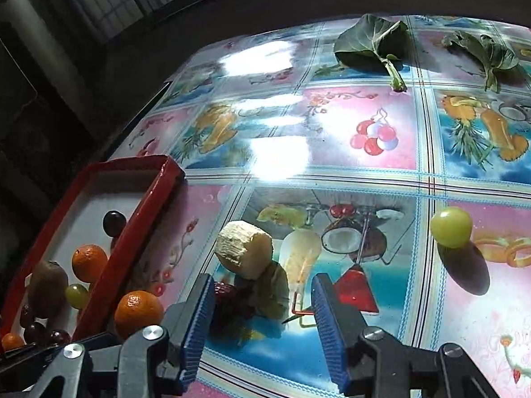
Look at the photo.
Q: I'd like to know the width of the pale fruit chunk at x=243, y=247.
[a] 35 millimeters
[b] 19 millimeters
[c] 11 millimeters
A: a
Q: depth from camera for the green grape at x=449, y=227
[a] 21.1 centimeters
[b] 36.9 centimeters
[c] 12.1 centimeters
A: c
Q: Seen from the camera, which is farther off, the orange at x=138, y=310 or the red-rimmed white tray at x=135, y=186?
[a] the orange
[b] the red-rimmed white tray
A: b
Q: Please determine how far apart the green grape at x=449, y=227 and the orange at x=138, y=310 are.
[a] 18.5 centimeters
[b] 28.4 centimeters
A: a
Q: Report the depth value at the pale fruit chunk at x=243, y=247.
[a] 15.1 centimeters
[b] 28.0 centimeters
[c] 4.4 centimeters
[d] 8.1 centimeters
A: a
